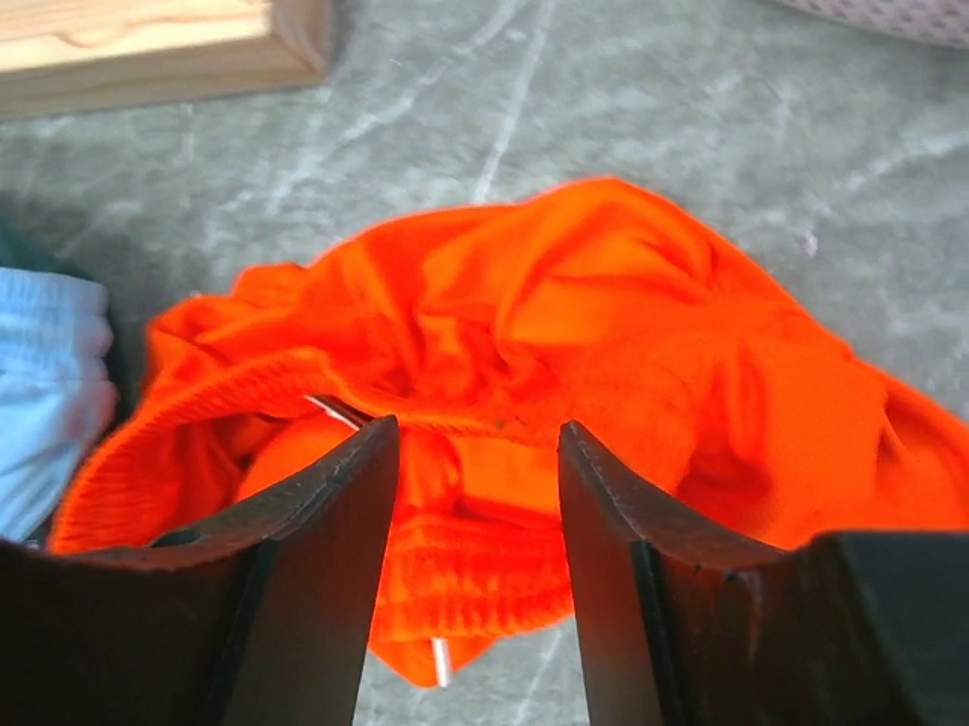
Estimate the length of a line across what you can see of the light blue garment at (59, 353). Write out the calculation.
Real span ≈ 10.4 cm
Edge pixels: (59, 274), (59, 501)
Span in pixels = 501 − 274 = 227 px
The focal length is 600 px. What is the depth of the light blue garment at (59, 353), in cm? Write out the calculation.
Distance = focal length × real span / span in pixels = 600 × 10.4 / 227 = 27.5 cm
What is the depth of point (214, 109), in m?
0.345
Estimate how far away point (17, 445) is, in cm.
25.9
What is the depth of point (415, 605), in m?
0.232
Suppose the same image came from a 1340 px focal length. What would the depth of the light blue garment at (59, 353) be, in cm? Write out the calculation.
Distance = focal length × real span / span in pixels = 1340 × 10.4 / 227 = 61.4 cm
